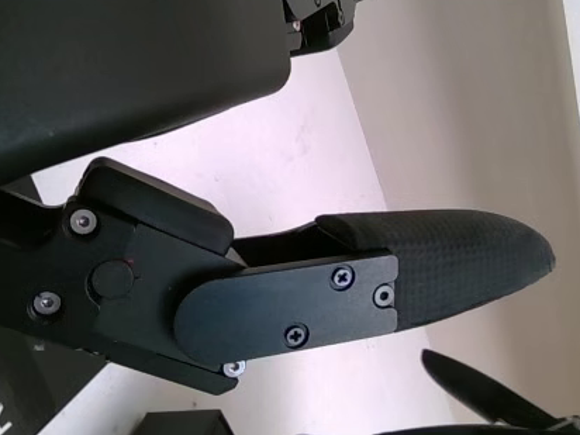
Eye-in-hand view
The estimated depth of pixel (202,180) from the camera is 210 millimetres.
Pixel (292,148) and pixel (24,369) sit about 208 millimetres from each other.
Seen from the camera, pixel (24,369) lies at a depth of 102 millimetres.
The z-distance from the camera to pixel (292,148) is 292 millimetres.
Subtracting the depth of pixel (172,275) from that of pixel (244,399) gives 153 millimetres.
As the crow flies, pixel (202,180) to pixel (244,399) is 91 millimetres.
As far as I can tell, pixel (575,261) is 453 millimetres from the camera.
